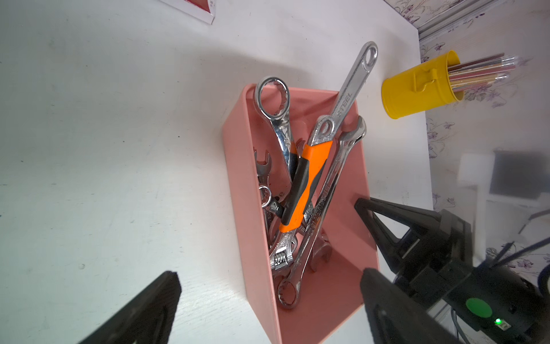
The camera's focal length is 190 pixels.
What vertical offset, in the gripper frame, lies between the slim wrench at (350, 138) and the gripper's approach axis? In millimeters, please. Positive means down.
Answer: -18
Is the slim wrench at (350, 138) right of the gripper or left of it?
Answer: right
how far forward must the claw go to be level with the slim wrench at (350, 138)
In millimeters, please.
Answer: 154
